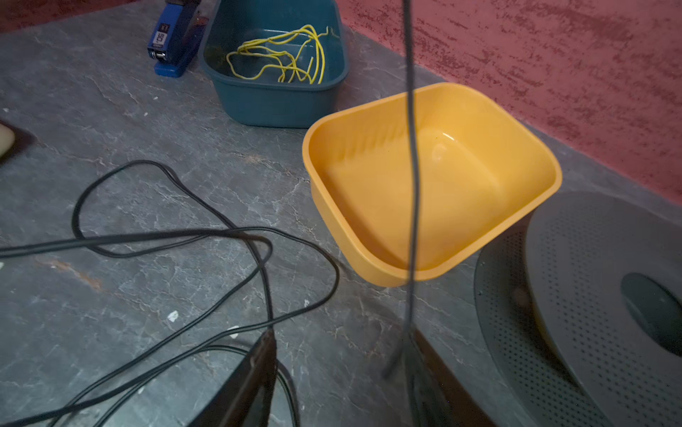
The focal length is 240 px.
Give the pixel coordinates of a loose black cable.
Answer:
(415,177)

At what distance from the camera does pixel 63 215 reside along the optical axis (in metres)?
0.216

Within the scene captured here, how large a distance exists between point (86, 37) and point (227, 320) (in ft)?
1.474

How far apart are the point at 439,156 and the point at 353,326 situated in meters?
0.230

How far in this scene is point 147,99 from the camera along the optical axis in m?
0.303

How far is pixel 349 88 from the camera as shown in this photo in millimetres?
373

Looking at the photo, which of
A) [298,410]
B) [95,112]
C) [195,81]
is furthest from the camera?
[195,81]

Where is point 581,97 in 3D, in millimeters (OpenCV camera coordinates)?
(360, -150, 351)

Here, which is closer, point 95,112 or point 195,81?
point 95,112

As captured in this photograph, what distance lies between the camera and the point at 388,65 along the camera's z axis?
1.391 feet

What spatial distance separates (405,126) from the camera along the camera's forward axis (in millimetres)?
310

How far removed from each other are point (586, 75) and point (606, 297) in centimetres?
32.3

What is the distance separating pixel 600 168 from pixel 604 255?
0.256 metres

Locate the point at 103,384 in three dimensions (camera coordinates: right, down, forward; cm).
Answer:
(-15.9, 11.3, 16.3)

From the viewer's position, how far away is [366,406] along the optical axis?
176mm

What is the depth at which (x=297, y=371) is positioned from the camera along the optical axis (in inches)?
7.13

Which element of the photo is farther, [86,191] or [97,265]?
[86,191]

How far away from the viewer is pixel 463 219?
27.0 centimetres
